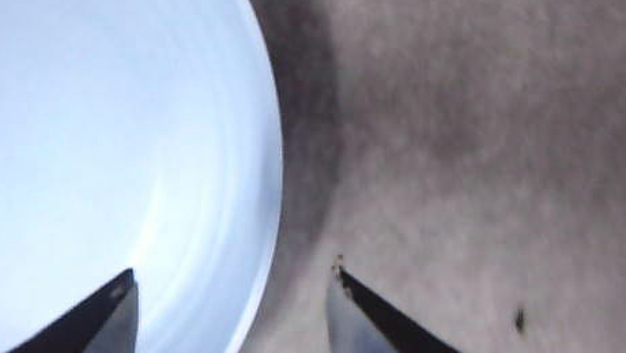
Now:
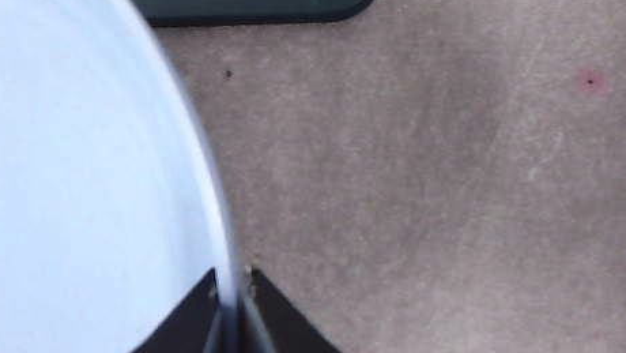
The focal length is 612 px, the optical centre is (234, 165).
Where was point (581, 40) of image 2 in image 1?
out of view
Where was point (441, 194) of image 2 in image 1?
[580, 46]
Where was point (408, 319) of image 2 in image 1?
[492, 242]
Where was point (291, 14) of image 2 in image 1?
out of view
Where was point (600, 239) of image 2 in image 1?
out of view
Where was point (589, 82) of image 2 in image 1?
out of view
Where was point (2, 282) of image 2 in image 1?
out of view
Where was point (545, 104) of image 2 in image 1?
out of view
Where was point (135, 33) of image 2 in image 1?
moved
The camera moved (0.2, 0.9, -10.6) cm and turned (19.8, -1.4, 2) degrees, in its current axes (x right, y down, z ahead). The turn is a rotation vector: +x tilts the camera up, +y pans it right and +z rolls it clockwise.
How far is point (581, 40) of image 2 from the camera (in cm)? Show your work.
In image 1: out of view, so can't triangulate
Depth by eye: about 25.4 cm
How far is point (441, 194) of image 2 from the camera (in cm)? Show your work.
In image 1: (580, 46)
Lens distortion: small
With the camera's turn undone = (580, 46) rotated by (-19.8, 1.4, -2) degrees = (596, 247)
Shift in x = 596 - 441 = 155 px
Pixels from centre = 596 - 234 = 362 px
Depth = (focal length * move right - pixels from centre * move ahead) / shift = (612 * 0.2 - 362 * (-10.6)) / 155 = (122.4 - (-3837.2)) / 155 = 3959.6 / 155 = 25.5 cm
